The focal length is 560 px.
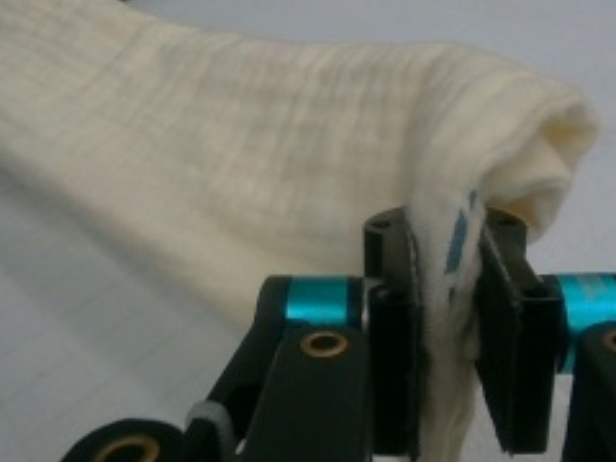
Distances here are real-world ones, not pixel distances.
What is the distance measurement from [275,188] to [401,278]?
84mm

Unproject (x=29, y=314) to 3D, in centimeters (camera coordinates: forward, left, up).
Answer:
(21.9, 10.1, -3.1)

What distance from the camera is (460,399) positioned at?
9.3 cm

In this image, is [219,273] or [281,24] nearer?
[219,273]

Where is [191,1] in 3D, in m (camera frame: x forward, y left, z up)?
(0.449, 0.089, 0.178)

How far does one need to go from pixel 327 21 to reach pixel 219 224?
0.853 ft

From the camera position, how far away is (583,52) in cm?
30.0

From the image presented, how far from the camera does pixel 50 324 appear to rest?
0.213 m

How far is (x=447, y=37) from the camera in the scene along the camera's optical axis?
338mm

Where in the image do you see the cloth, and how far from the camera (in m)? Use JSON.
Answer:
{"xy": [222, 134], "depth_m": 0.172}

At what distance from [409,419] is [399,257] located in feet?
0.079

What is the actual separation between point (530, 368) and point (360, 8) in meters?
0.363

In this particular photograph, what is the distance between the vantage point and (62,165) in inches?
7.43

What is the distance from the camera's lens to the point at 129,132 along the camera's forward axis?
0.612 ft

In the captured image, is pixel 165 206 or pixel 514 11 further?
pixel 514 11

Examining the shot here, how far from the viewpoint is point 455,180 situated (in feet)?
0.301

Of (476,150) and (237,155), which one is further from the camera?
(237,155)

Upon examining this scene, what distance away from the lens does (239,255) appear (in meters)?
0.164
